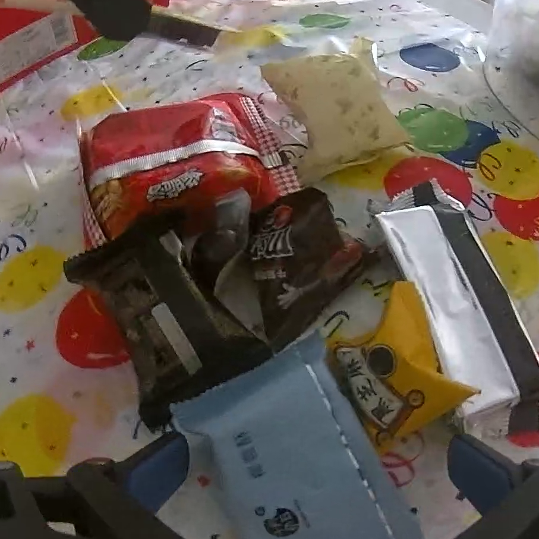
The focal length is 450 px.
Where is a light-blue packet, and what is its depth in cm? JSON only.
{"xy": [295, 465], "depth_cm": 14.0}
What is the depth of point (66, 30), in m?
0.261
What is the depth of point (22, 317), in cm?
17.4
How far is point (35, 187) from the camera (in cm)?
20.8
